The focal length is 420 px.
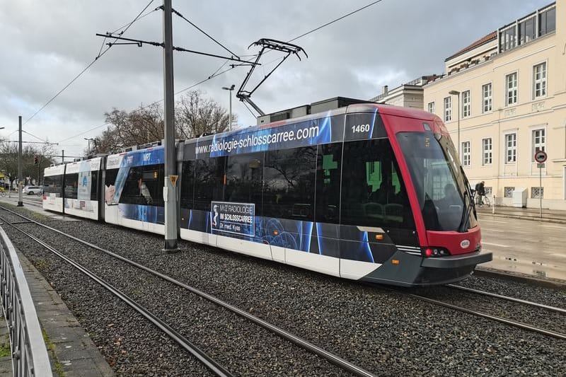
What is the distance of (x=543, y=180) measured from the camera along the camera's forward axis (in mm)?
27297

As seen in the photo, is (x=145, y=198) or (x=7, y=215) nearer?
(x=145, y=198)

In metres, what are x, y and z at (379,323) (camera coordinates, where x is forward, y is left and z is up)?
(5.59, -1.28, -1.79)

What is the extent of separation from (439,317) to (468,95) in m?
34.7

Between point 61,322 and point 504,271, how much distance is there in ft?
25.7

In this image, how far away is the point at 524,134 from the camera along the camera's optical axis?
97.2 feet

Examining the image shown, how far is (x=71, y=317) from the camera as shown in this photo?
5723 mm

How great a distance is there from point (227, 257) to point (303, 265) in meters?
3.16

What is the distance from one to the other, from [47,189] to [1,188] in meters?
53.5

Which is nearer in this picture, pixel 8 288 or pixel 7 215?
pixel 8 288

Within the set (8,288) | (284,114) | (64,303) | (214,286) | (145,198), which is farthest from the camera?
(145,198)

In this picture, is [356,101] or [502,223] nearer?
[356,101]

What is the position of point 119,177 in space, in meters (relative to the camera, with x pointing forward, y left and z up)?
(16.27, 6.30, 0.41)

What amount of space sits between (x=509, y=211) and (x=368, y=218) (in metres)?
21.7

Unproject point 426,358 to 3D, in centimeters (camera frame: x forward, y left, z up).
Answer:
(446, -151, -180)

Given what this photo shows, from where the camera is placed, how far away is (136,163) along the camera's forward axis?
586 inches

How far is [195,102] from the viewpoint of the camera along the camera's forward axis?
4200 cm

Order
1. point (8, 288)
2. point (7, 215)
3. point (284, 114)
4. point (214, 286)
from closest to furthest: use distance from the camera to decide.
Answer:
point (8, 288), point (214, 286), point (284, 114), point (7, 215)

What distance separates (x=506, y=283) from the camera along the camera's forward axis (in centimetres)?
782

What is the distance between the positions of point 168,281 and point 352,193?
3.77 meters

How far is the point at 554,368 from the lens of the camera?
13.8 feet

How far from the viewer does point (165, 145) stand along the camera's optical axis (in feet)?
37.8

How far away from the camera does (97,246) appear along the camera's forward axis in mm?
12031
